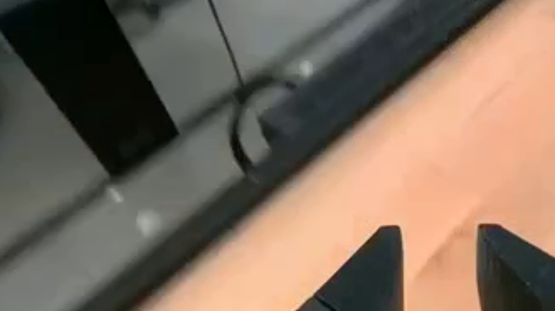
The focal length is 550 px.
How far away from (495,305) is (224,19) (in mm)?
2281

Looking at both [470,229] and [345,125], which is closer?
[470,229]

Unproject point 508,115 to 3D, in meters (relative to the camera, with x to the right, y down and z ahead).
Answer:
(0.162, -0.028, 0.361)

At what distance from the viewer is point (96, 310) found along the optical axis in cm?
32.6

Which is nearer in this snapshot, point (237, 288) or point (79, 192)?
point (237, 288)

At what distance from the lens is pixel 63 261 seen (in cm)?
157.7

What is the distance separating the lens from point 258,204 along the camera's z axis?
0.36 meters

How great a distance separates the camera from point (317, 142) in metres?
0.38

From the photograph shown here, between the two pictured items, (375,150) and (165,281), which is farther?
(375,150)

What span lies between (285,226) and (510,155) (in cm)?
15.2

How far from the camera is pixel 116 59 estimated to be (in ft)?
5.23

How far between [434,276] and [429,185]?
67 millimetres

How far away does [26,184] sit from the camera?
6.052 ft

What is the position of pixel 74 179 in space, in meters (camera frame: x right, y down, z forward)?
(-0.600, 0.071, 1.805)

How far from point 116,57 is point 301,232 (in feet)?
4.48

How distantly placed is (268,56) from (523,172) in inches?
68.92

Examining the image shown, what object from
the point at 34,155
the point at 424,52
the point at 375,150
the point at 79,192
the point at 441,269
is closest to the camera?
the point at 441,269

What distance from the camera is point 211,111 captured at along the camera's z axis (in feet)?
6.13

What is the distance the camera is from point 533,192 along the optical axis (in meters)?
0.31

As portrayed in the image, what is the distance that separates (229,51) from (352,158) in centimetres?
177.8

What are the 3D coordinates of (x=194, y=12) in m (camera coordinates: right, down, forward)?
(-0.332, -0.596, 2.367)

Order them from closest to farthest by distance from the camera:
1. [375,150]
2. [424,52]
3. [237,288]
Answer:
[237,288]
[375,150]
[424,52]

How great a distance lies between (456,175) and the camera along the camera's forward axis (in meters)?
0.34
